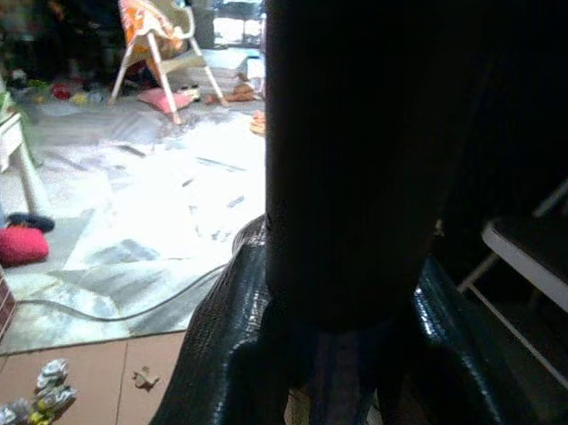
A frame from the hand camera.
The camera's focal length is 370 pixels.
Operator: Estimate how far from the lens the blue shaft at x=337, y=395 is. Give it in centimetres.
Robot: about 7.0 cm
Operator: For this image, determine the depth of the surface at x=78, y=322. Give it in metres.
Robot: about 1.020 m
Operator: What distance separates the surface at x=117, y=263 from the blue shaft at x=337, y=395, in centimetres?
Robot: about 127.8 cm
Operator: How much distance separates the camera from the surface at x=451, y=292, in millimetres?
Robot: about 64 mm
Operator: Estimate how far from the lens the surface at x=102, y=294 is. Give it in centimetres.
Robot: about 110.7 cm
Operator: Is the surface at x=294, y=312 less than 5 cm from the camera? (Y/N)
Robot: N
